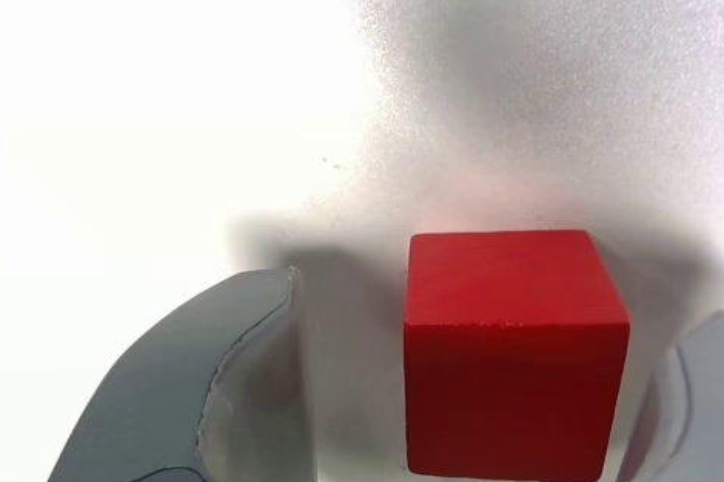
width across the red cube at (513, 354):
3.9 centimetres
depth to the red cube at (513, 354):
11.1 centimetres
